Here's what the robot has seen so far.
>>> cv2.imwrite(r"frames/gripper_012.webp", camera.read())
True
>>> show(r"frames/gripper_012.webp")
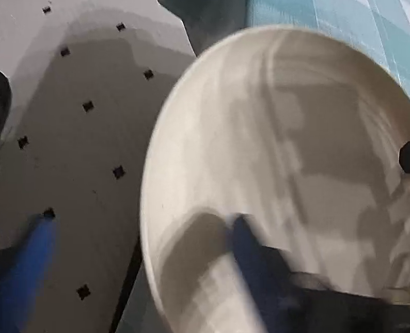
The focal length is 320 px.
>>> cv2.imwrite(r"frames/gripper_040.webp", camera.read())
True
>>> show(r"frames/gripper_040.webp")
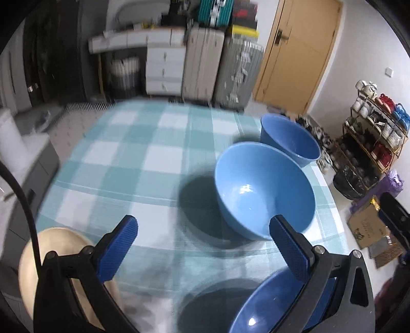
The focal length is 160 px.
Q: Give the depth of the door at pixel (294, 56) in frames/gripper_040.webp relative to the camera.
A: around 133.0 cm
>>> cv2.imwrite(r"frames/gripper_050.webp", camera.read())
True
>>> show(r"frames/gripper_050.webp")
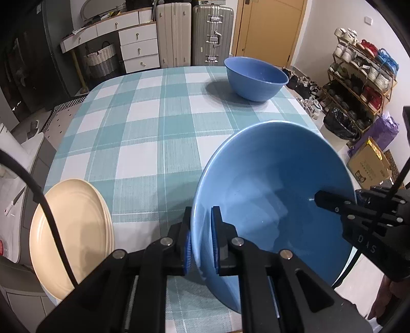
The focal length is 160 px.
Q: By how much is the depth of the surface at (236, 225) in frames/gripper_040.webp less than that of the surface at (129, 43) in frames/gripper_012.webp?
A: 49.1 cm
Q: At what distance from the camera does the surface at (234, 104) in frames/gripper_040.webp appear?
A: around 142.1 cm
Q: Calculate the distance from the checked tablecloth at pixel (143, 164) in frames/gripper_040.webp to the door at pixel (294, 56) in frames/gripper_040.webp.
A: around 215.6 cm
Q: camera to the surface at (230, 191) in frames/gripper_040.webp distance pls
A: around 28.2 cm
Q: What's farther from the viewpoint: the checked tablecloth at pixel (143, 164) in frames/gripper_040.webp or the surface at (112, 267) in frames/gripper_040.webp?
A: the checked tablecloth at pixel (143, 164) in frames/gripper_040.webp
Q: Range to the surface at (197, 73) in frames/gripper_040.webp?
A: around 120.3 cm
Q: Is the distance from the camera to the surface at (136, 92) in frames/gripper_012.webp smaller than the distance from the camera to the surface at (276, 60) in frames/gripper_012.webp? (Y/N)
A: N
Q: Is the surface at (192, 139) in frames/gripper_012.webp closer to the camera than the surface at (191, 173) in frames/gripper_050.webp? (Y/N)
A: Y
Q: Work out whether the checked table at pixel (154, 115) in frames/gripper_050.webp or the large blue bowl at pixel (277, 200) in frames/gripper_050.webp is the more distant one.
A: the checked table
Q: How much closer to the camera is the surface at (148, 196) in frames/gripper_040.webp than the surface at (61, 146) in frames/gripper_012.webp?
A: 29.1 cm
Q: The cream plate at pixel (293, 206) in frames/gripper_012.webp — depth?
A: around 15.5 cm
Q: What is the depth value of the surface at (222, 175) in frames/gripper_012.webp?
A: around 14.0 cm
